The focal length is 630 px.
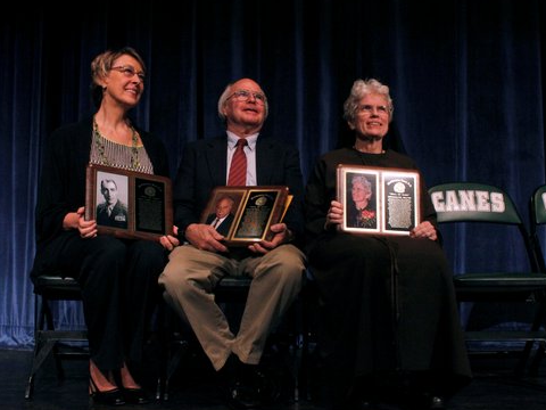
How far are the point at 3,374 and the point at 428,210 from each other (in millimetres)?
2308

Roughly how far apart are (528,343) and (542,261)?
1.48 feet

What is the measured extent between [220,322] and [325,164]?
0.99 meters

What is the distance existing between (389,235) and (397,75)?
1755 mm

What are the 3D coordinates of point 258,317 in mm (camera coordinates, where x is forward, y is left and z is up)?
(2556, 58, -459)

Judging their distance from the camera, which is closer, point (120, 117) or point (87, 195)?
point (87, 195)

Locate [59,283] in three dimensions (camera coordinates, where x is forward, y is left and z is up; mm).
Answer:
(2677, 918, -335)

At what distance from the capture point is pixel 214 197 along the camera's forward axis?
2.86 m

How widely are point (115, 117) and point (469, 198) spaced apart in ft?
6.59

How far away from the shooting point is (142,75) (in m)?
3.18

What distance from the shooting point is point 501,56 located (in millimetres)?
4147

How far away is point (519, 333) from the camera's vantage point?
9.28ft

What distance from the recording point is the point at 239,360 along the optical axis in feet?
8.19

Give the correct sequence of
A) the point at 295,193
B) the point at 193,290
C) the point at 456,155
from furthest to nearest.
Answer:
the point at 456,155 > the point at 295,193 > the point at 193,290

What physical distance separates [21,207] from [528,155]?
134 inches

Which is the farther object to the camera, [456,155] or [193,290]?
[456,155]

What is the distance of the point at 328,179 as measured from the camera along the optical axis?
3068 mm

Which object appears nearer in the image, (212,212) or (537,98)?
(212,212)

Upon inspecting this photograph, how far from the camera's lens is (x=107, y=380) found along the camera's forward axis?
2533 millimetres

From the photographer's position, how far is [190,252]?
2.76 meters

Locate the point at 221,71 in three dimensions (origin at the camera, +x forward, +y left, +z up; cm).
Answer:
(416, 34, 89)

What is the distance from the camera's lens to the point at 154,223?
2.80 m

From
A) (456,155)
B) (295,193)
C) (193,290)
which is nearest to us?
(193,290)
